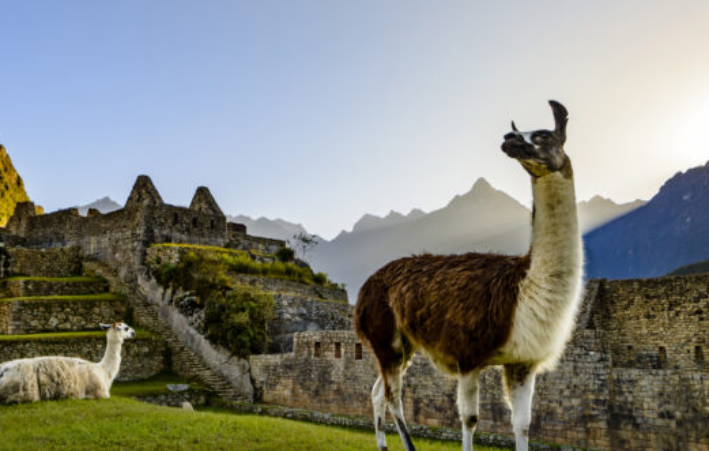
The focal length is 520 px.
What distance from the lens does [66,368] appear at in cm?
971

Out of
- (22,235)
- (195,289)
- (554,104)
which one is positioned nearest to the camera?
(554,104)

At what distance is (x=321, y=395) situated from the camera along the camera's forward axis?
1648 cm

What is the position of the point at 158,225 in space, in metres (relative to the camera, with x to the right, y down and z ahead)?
(-10.45, 0.02, 26.61)

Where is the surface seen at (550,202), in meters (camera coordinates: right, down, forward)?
(1.76, -0.19, 5.17)

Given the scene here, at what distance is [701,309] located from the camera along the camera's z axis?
1704 cm

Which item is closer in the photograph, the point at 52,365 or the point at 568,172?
the point at 568,172

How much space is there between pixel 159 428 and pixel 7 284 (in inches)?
811

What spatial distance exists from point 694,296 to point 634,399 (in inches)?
309

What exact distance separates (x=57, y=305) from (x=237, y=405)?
967cm

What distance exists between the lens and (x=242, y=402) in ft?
56.3

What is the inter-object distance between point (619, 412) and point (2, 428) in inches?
442

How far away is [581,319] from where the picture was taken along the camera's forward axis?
18.3 m

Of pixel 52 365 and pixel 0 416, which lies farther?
pixel 52 365

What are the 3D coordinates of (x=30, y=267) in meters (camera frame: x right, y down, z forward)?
(-16.95, 2.18, 25.10)

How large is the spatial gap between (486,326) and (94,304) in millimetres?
20987

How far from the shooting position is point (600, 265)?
7294 centimetres

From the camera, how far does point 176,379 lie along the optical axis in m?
18.9

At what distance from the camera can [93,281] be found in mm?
24570

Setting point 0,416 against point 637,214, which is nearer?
point 0,416

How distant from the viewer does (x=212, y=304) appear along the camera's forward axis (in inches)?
779

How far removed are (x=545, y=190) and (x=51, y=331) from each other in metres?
21.0

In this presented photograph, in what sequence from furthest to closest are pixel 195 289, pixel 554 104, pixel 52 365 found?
1. pixel 195 289
2. pixel 52 365
3. pixel 554 104
